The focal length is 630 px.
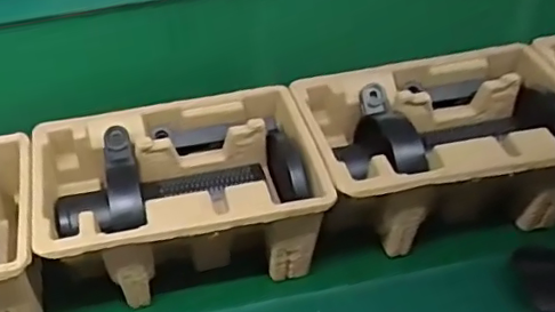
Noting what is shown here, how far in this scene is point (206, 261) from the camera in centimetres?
54.1

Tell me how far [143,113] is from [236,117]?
0.268 feet

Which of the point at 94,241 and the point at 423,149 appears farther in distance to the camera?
the point at 423,149

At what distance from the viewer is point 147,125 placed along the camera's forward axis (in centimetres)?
53.6

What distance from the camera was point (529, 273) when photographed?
0.527 meters

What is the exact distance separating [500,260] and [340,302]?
0.127m

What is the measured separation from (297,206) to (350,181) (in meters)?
0.048

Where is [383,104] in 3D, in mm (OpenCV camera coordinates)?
(89, -44, 573)

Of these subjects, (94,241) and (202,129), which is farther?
(202,129)

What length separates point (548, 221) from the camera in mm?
576

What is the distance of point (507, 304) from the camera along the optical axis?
520mm

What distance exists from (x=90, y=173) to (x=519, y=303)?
361 mm

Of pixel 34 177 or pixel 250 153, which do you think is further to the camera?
pixel 250 153

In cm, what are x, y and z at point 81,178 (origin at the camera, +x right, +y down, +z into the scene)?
(-17.2, 2.0, 53.6)

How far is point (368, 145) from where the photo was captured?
58.3 centimetres

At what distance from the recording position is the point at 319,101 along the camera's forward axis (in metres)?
0.573

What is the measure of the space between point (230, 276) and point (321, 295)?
0.082 m

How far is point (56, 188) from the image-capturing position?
52.8 centimetres

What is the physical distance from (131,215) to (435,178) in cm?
23.0

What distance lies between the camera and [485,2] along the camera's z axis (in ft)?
3.876

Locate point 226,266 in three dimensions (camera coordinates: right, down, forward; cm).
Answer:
(-4.6, 9.7, 55.1)
